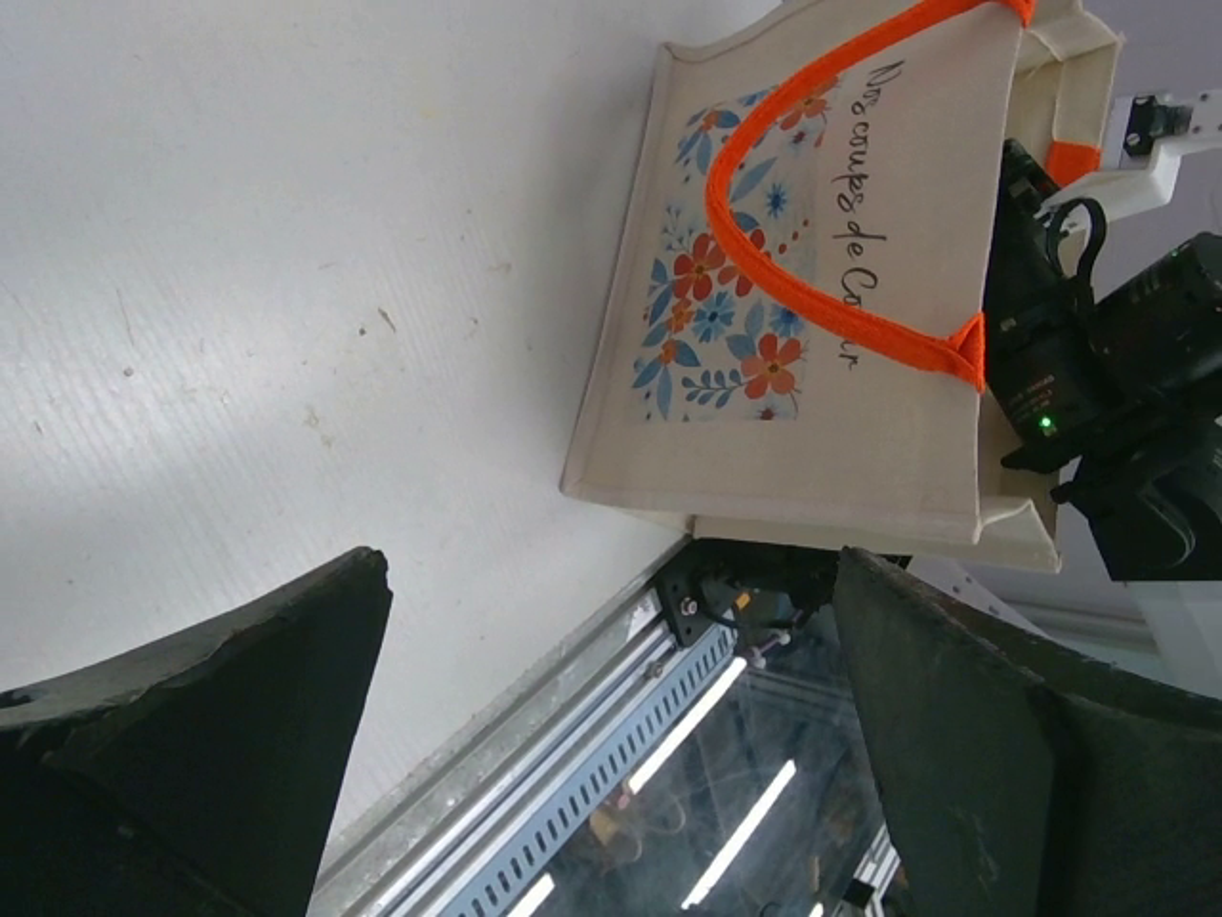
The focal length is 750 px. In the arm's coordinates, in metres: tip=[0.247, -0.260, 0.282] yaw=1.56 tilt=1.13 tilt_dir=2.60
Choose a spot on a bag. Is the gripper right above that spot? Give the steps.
Bag: pixel (739, 419)
Going straight down, the gripper lands at: (188, 509)
Gap right in the picture ~ 0.256 m
Gap up in the picture ~ 0.049 m
Picture right, in the arm's axes = (cos(yaw), sin(yaw)) = (cos(1.56), sin(1.56)) = (0.011, 1.000)
Picture up, in the arm's axes = (-sin(yaw), cos(yaw)) = (-1.000, 0.011)
Move = gap right * picture right + gap up * picture up = 0.256 * (0.011, 1.000) + 0.049 * (-1.000, 0.011) = (-0.046, 0.257) m
Target = tip + move = (0.247, -0.260) + (-0.046, 0.257) = (0.201, -0.003) m
Distance to move = sqrt((-0.046)**2 + 0.257**2) = 0.261 m
Lined up (within 0.02 m)? 0.261 >= 0.02, so no
